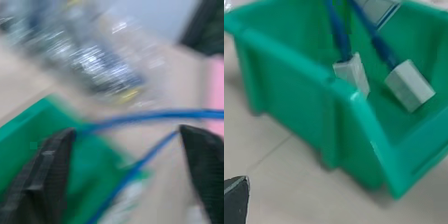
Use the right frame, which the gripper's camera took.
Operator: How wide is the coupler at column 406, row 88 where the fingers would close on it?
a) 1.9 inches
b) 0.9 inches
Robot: b) 0.9 inches
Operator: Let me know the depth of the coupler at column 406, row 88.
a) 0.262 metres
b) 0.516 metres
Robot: a) 0.262 metres
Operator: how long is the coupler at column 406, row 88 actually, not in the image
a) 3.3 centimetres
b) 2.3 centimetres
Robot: a) 3.3 centimetres
